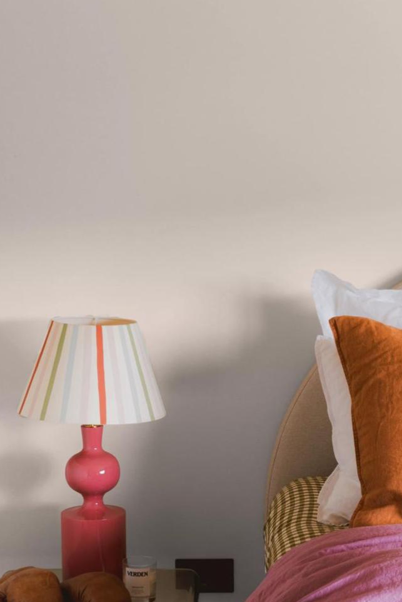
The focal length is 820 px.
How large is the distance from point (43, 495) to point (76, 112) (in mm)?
959

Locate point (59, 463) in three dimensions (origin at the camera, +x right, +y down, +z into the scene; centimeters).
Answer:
(-36, 41, 207)

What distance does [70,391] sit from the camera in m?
1.73

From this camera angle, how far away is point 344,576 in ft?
4.01

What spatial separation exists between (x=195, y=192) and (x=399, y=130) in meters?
0.53

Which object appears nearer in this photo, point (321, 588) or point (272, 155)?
point (321, 588)

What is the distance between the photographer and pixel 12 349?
206 cm

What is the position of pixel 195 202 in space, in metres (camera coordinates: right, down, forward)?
(-0.01, -0.24, 2.03)

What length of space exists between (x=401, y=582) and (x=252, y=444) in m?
0.91

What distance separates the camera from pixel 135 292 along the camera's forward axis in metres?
2.04

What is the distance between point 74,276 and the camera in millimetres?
2044

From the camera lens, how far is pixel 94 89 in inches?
79.3

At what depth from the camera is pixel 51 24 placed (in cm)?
200

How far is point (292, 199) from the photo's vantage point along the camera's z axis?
6.65 ft

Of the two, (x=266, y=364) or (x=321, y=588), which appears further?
(x=266, y=364)

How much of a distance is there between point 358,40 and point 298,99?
0.20 m

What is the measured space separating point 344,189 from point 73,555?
1.08 metres

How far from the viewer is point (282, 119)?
2013 mm

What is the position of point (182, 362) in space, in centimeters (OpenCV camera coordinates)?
(-5, 15, 206)

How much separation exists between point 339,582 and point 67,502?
1024 millimetres

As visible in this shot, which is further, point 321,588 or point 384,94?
point 384,94
